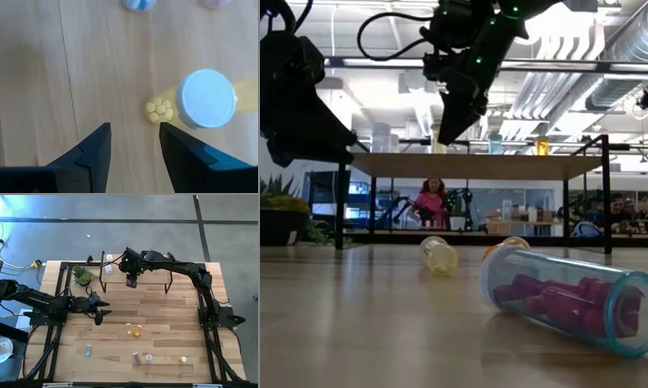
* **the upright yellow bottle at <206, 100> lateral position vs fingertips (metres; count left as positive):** -0.03
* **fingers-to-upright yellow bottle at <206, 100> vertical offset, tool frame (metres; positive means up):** 0.03
